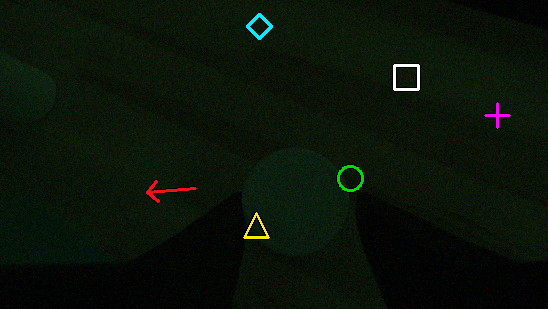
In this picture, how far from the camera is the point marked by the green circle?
6.1 inches
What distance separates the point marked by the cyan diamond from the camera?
7.1 inches
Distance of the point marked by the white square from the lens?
6.3 inches
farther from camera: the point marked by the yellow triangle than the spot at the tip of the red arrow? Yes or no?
no
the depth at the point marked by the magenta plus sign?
5.9 inches
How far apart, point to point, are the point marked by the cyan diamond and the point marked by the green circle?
4.5 inches
